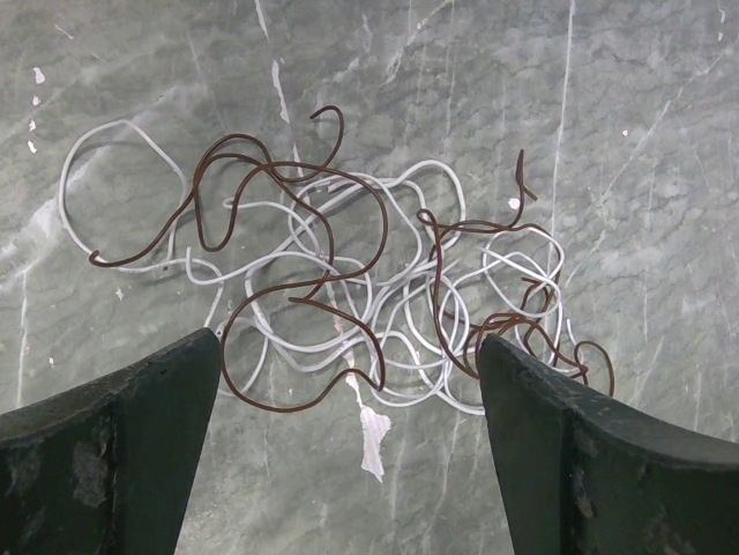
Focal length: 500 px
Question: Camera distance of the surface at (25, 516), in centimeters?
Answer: Roughly 6.4 cm

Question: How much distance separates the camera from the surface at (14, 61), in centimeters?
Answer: Roughly 20.7 cm

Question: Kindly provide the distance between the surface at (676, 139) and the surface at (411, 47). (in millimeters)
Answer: Roughly 193 mm

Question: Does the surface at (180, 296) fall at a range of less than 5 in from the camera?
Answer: No

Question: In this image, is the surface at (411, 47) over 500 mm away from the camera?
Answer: No

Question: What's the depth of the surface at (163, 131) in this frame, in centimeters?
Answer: Roughly 22.5 cm

